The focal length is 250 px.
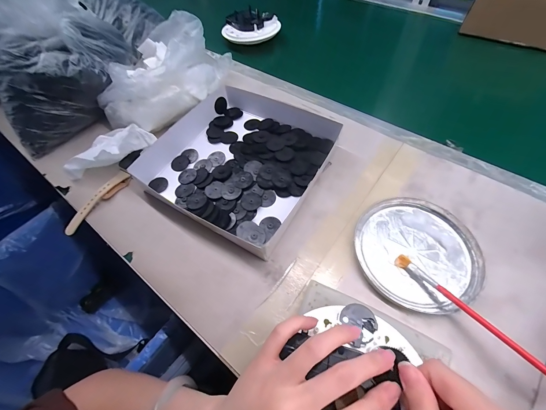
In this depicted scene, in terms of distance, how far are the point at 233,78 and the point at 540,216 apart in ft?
1.567

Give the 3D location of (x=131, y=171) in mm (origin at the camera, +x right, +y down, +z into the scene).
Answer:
(-182, -43, 317)

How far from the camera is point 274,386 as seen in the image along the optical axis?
0.155m

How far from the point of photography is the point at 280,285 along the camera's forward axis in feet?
0.873

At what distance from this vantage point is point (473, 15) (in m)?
0.482

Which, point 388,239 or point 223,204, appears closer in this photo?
point 388,239

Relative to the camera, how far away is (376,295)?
0.836 feet

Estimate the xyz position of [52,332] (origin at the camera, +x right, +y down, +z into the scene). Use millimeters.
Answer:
(-578, 336, 649)

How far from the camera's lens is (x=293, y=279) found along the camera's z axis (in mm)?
268

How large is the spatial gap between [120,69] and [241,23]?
11.07 inches

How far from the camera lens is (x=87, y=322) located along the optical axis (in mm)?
683

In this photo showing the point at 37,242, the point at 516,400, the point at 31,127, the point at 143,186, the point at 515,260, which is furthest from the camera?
the point at 37,242

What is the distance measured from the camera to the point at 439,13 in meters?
0.600

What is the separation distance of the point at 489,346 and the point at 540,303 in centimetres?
7.2

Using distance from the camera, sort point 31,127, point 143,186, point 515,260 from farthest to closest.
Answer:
1. point 31,127
2. point 143,186
3. point 515,260

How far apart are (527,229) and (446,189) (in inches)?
3.52

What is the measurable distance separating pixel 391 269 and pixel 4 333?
2.731 ft

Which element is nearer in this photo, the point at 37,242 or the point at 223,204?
the point at 223,204

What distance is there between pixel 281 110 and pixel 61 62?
31.2 centimetres

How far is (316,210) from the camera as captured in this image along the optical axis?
0.311 meters

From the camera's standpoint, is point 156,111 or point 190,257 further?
point 156,111

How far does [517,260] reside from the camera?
26.4 centimetres

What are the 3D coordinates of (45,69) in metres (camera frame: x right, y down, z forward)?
(-0.306, -0.182, 0.332)
